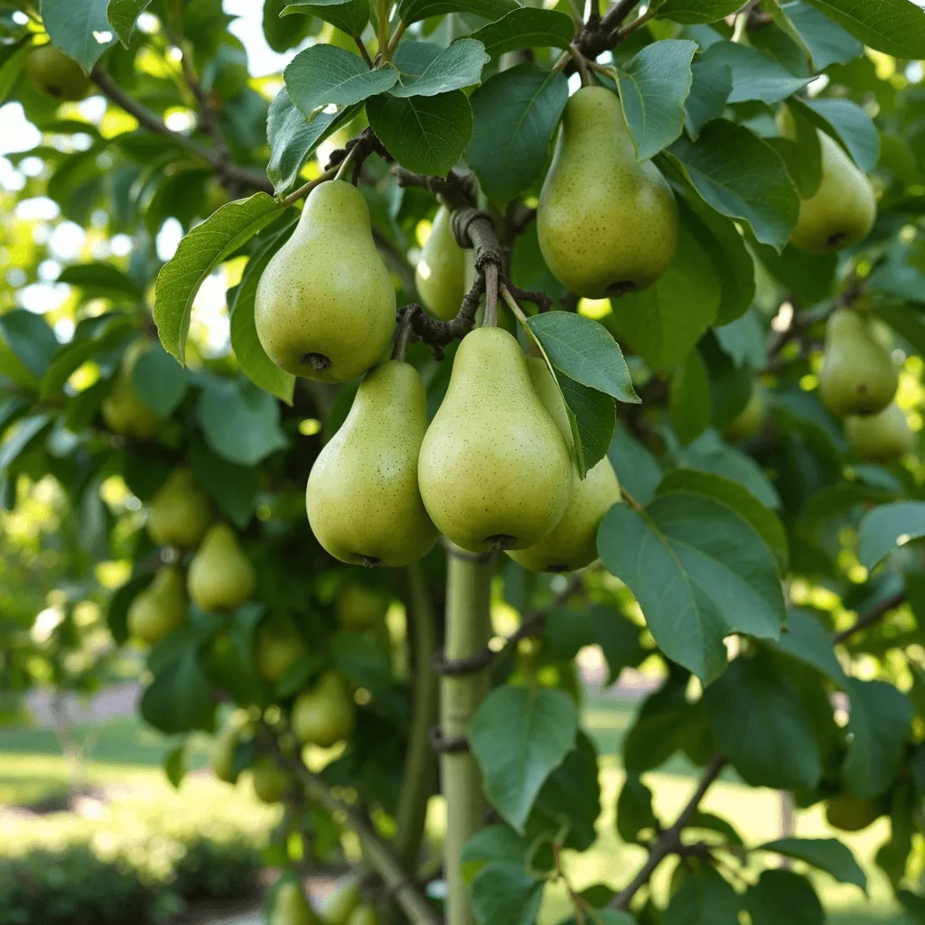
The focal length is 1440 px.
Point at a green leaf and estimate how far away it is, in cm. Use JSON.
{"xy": [694, 575], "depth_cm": 73.3}
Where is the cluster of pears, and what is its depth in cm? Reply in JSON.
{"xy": [459, 465], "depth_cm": 59.2}
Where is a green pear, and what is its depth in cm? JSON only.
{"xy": [494, 452], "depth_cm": 59.1}
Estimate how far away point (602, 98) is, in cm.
69.1
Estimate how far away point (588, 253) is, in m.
0.67
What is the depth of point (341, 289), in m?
0.62
